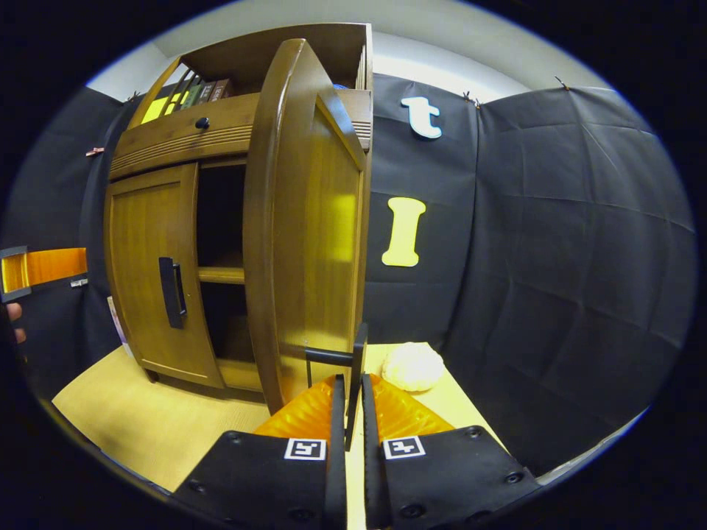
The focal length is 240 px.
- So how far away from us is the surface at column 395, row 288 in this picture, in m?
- about 0.971m
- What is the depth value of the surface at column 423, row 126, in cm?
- about 84.1cm
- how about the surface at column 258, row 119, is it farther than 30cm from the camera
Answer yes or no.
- no
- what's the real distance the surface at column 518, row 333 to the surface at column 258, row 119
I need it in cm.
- about 93.3cm
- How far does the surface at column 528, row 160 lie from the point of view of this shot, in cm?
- about 64.2cm
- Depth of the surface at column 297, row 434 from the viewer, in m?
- about 0.067m
